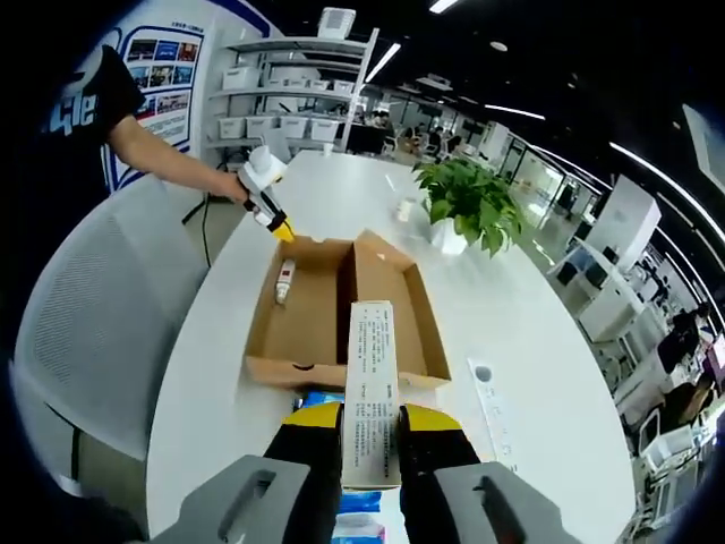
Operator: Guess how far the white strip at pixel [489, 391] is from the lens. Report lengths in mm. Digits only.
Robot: 410
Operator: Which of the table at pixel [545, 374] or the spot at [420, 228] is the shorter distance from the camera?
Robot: table at pixel [545, 374]
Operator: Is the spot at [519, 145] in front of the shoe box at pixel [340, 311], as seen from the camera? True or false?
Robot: false
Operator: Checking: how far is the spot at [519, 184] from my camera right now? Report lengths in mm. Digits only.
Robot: 4989
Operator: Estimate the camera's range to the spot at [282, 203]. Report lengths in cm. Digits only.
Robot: 74.5
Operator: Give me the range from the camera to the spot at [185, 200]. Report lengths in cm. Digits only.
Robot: 161.0
